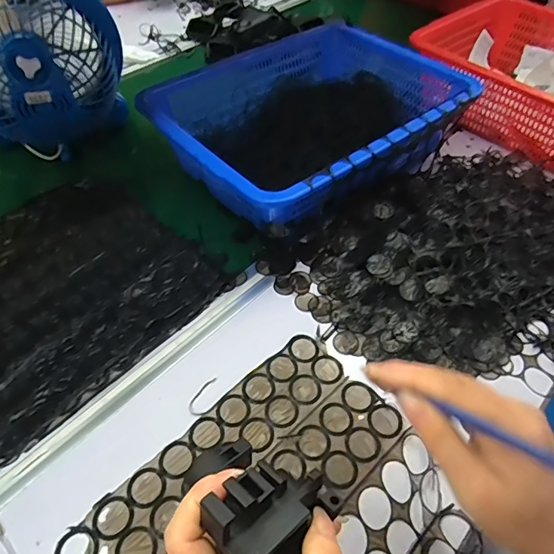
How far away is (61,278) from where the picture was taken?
0.53 metres

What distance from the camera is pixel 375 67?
70.0cm

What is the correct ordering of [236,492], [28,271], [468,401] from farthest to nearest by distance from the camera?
[28,271], [468,401], [236,492]

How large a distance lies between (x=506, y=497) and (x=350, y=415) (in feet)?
0.71

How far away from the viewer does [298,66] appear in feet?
2.34

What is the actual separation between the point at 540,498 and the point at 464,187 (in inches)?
18.64

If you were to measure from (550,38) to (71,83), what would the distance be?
0.78 m

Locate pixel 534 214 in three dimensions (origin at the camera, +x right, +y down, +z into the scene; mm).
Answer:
(335, -82, 593)

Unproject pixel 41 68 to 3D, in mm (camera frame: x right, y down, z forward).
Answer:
(-288, -256, 558)

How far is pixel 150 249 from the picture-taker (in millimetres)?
570

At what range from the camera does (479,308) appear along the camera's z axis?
1.626 feet

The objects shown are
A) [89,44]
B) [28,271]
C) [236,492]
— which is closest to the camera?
[236,492]

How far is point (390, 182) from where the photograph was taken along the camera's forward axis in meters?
0.63

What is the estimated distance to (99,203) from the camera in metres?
0.60

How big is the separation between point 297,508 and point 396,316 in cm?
30.8

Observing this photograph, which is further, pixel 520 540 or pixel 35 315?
pixel 35 315

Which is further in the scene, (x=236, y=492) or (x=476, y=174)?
(x=476, y=174)

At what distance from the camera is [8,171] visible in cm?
72.8

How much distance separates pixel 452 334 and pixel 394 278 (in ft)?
0.29

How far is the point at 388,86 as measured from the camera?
0.70 metres

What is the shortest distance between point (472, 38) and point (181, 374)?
2.461 feet

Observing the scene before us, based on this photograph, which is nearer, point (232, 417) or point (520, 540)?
point (520, 540)

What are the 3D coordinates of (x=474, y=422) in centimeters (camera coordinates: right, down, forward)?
(10.5, 7.7, 24.1)
